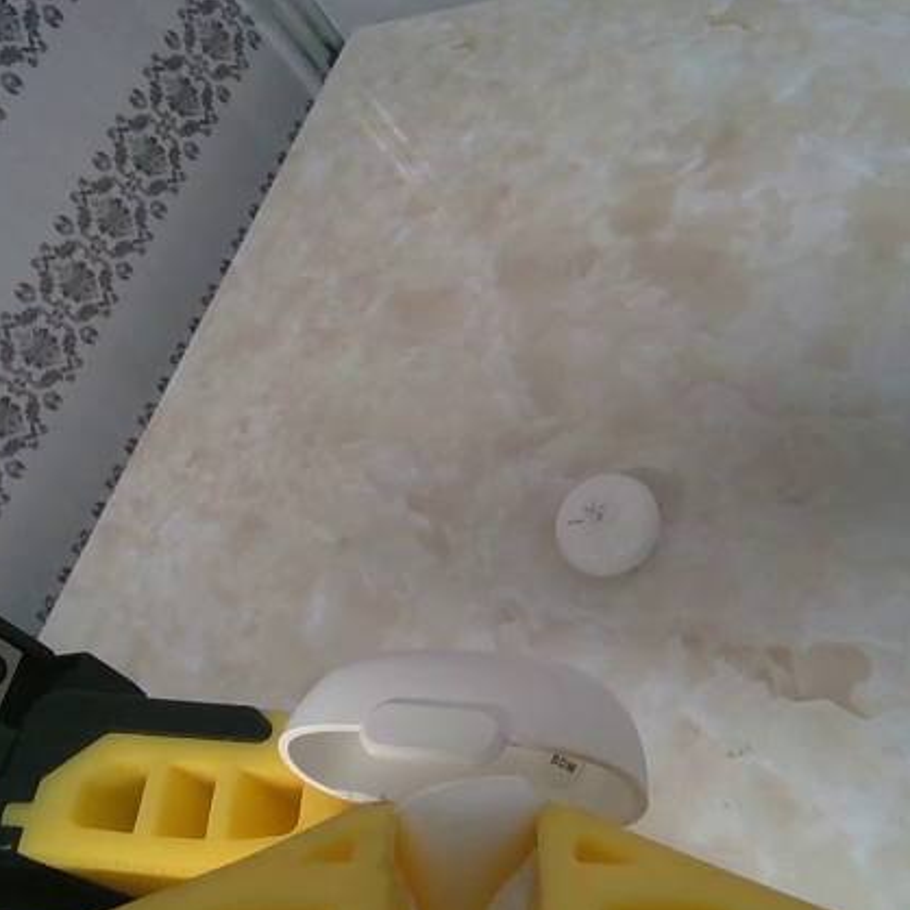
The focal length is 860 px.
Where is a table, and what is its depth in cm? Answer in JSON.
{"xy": [856, 260], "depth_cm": 40.0}
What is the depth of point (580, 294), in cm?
48.1
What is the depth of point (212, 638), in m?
0.527
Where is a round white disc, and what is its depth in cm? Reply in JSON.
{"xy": [606, 525], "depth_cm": 39.2}
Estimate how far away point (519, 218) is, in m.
0.532
